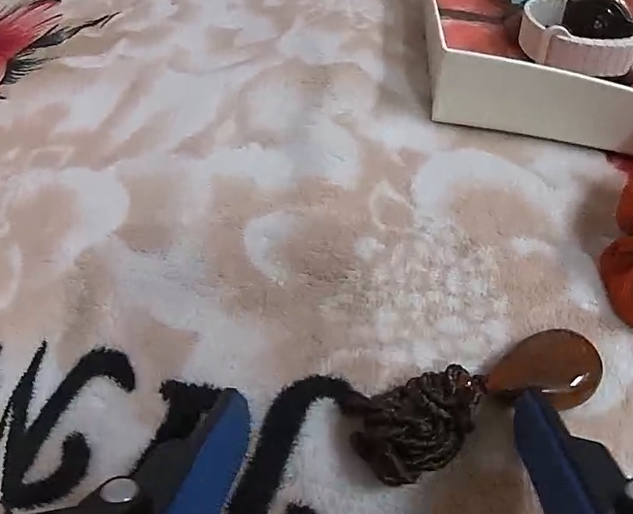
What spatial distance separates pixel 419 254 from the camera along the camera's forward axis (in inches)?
5.93

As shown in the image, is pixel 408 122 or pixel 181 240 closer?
pixel 181 240

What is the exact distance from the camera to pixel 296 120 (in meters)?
0.193

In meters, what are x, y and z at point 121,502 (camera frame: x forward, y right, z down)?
(0.070, -0.034, 0.040)

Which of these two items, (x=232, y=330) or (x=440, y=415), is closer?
(x=440, y=415)

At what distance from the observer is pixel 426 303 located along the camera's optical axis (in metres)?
0.140

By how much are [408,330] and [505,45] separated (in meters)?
0.199

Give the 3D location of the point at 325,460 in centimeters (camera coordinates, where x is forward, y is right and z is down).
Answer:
(11.1, 0.1, 4.9)

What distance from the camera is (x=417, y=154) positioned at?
0.594 feet

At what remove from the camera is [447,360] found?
0.128 m

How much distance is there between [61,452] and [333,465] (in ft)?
0.237

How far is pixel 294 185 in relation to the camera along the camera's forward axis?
169 mm

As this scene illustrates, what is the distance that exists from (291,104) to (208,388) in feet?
0.417

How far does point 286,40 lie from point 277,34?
10mm

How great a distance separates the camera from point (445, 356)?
0.421 feet

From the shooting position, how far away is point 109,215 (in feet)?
0.533

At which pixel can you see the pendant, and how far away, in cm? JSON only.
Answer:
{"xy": [549, 375], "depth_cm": 11.8}

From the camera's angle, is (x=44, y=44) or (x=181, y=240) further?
(x=44, y=44)

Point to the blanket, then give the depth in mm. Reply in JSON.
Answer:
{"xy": [145, 213], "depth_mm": 163}
